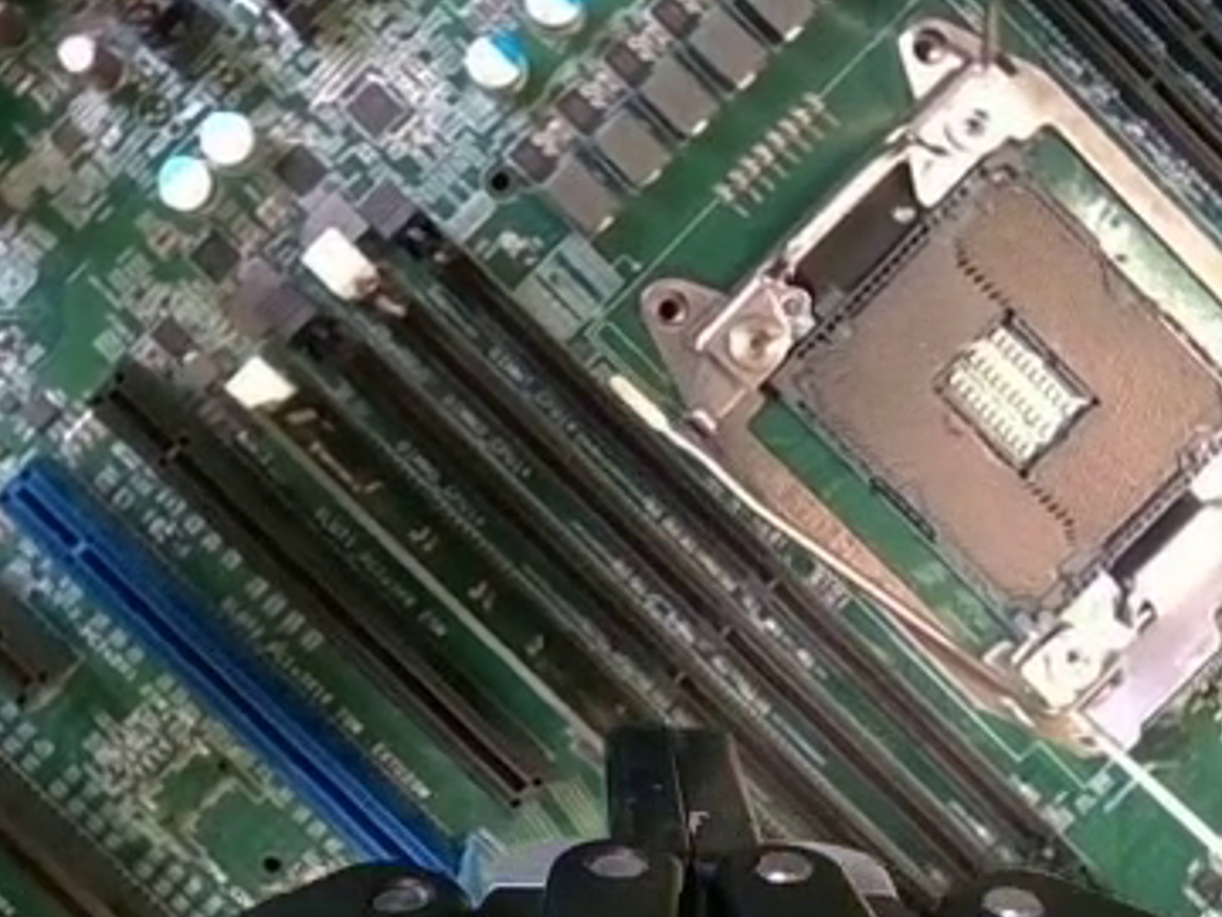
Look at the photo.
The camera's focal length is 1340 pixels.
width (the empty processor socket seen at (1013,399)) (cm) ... 5.8
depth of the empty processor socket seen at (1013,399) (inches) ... 8.2
